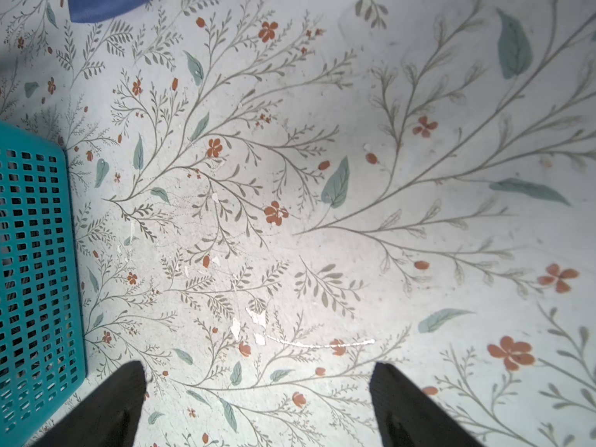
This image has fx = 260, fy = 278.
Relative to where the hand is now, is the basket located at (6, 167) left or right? left
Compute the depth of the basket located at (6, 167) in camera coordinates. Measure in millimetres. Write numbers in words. two hundred forty-one millimetres
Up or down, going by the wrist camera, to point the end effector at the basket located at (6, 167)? up
